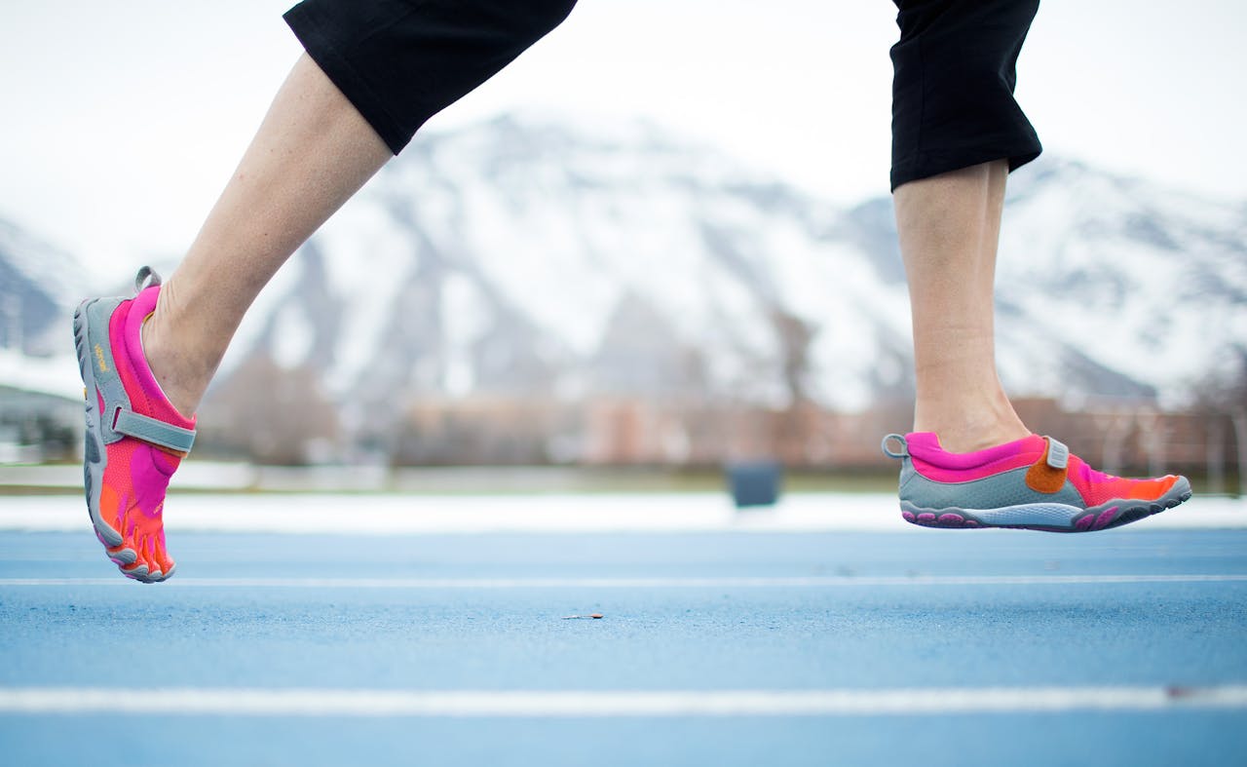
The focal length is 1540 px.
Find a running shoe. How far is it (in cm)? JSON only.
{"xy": [129, 432], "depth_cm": 119.1}
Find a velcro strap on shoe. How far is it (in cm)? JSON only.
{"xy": [154, 431], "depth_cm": 119.9}
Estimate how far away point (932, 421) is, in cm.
133.5
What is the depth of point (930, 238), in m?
1.342
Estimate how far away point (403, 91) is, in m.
1.141
